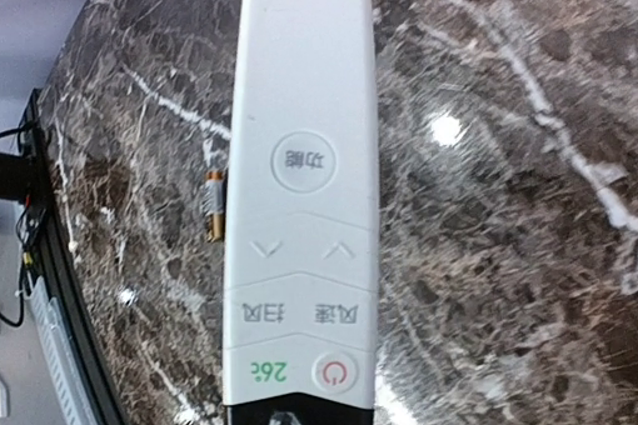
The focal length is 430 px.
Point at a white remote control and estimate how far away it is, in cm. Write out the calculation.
Pixel: (302, 218)
Endpoints: (228, 185), (378, 189)
Span in the image = sqrt((378 - 228)^2 + (189 - 185)^2) = 150 px
Physical span: about 2.8 cm
Distance = focal length * physical span / span in the image = 430 * 2.8 / 150 = 8.0 cm
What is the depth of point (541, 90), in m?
0.147
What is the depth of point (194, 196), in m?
0.277
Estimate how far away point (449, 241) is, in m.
0.171
